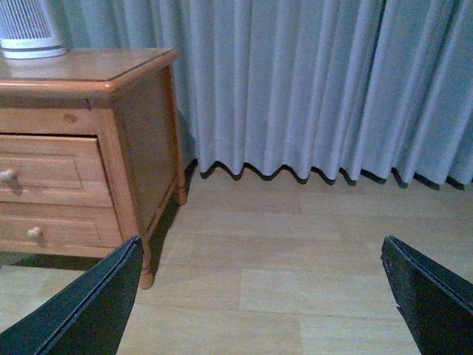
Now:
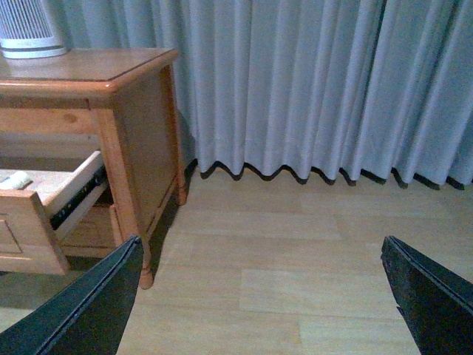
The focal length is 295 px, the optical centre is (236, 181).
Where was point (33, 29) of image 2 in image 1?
[33, 30]
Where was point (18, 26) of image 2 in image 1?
[18, 26]
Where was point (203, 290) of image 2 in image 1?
[203, 290]
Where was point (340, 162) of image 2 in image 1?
[340, 162]
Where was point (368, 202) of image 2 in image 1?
[368, 202]
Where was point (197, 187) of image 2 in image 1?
[197, 187]
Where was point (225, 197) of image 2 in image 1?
[225, 197]
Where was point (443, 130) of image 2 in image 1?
[443, 130]
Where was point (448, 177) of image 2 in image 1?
[448, 176]
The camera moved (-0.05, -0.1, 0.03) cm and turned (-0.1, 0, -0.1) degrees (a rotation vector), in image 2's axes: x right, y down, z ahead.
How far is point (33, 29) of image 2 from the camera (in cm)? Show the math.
In image 1: (33, 30)
Lens distortion: small
Without the rotation = (33, 30) rotated by (0.1, 0, 0.1) degrees = (33, 29)
Parallax in x = 33 - 33 = 0 px, too small to triangulate
Depth by eye ~ 63.7 cm
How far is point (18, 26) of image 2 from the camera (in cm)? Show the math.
In image 1: (18, 26)
Lens distortion: small
Without the rotation = (18, 26) rotated by (0.1, 0, 0.1) degrees = (18, 25)
Parallax in y = 25 - 26 = -1 px, too small to triangulate
Depth by eye ~ 62.2 cm
